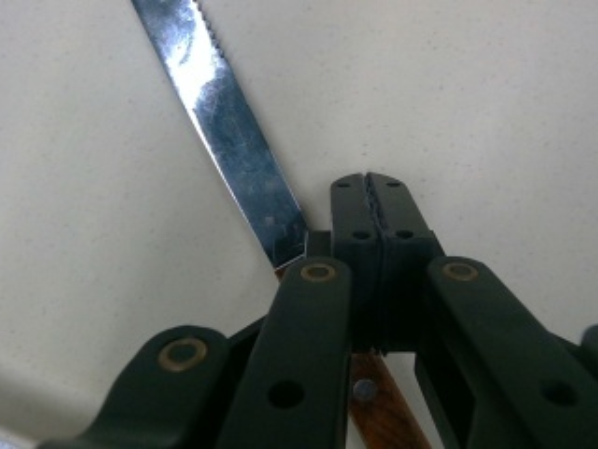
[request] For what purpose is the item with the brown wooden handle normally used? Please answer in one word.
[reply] Cutting
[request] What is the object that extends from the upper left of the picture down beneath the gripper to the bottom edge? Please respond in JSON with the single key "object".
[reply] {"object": "knife"}
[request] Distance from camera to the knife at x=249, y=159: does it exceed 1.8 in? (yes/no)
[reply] yes
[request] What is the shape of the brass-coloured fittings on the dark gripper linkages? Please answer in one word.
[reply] Circular
